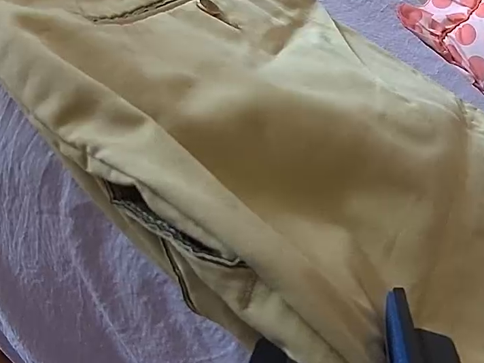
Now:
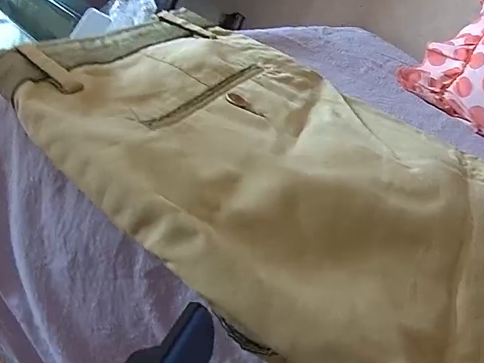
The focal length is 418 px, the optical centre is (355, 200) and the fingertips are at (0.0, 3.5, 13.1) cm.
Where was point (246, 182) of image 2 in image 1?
[205, 89]
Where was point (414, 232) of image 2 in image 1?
[405, 175]
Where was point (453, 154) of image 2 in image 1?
[453, 99]
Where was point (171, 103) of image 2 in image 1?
[130, 3]
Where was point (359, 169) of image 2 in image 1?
[348, 94]
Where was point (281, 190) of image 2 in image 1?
[248, 103]
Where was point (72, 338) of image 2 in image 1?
[1, 274]
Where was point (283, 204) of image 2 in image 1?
[248, 120]
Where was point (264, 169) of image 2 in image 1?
[229, 79]
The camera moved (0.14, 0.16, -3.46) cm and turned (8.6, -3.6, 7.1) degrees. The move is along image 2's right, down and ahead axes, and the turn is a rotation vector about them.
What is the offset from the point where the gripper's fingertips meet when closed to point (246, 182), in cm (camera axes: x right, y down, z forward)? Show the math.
Same point in image 1: (205, 89)
Lens distortion: too large to triangulate
Depth by eye ≈ 15.7 cm
Right of the camera = (x - centre x) * depth / focal length = (246 - 355) * 15.7 / 418 = -4.1 cm
Down from the camera = (y - centre y) * depth / focal length = (182 - 200) * 15.7 / 418 = -0.7 cm
From the fingertips = (right, down, depth) - fingertips = (-4.1, -0.7, 15.7) - (0.0, 3.5, 13.1) = (-4.1, -4.2, 2.6) cm
Would closing now pinch that exact spot? no
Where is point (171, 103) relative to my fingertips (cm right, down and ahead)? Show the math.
Same point in image 1: (130, 3)
Lens distortion: too large to triangulate
Depth by eye ≈ 18.2 cm
Right of the camera ≈ -8.8 cm
Down from the camera ≈ -4.6 cm
From the fingertips = (right, down, depth) - fingertips = (-8.8, -4.6, 18.2) - (0.0, 3.5, 13.1) = (-8.8, -8.1, 5.1) cm
Would closing now pinch that exact spot? no
